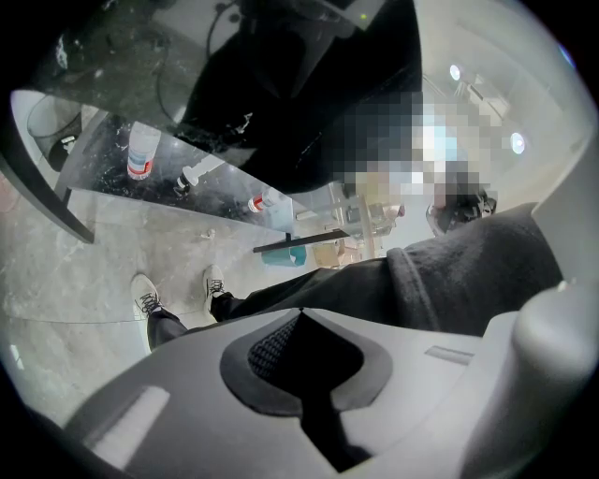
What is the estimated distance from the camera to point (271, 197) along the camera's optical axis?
1.581ft

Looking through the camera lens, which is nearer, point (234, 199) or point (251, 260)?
point (234, 199)

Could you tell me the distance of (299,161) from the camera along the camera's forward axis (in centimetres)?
10.8

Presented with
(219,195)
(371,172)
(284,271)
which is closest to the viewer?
(371,172)

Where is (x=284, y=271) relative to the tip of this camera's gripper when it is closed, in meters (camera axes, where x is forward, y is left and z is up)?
(1.104, 0.140, -0.227)

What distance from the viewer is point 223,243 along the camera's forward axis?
0.781 metres

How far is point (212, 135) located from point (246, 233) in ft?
3.044

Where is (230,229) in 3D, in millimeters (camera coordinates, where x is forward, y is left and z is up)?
(841, 439, 64)

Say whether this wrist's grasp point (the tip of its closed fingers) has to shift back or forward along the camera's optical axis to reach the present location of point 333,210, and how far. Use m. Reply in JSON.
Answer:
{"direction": "forward", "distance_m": 0.107}

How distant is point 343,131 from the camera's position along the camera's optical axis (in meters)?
0.080

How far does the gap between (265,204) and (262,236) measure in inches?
23.37

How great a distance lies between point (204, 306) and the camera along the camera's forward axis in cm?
59.4

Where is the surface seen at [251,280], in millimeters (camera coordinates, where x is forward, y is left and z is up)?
(903, 328, -272)

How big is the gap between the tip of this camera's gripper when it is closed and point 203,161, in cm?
43.1

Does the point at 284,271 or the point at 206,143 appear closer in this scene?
the point at 206,143

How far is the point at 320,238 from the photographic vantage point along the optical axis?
0.679 m

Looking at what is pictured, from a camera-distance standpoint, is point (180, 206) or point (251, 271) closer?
point (180, 206)

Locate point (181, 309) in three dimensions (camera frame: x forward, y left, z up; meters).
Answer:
(0.510, 0.561, -0.329)

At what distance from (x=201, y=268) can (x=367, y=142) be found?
0.824 m

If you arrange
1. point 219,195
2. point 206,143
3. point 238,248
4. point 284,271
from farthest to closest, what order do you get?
1. point 284,271
2. point 238,248
3. point 219,195
4. point 206,143

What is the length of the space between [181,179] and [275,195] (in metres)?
0.300

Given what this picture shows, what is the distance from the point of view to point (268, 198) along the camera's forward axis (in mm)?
487

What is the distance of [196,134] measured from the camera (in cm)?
6.5

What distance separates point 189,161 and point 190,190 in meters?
0.105

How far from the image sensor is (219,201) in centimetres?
43.8

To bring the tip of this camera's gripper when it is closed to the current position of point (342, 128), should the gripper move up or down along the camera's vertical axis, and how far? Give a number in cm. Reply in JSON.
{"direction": "up", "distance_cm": 12.7}

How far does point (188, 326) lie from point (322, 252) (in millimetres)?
1546
